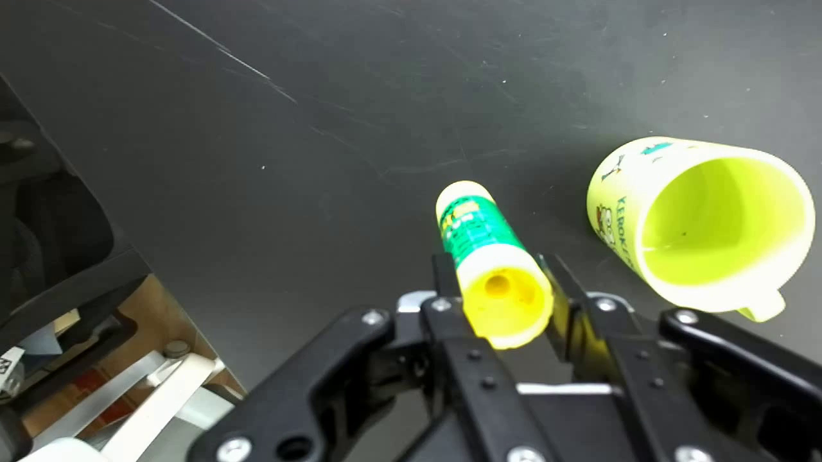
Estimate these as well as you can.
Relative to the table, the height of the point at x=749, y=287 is 9.0 centimeters.
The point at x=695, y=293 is 8.5 centimeters above the table.
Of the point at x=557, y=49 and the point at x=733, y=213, the point at x=733, y=213 is higher.
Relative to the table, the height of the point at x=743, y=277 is 8.1 centimeters.
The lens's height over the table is 33.8 centimeters.
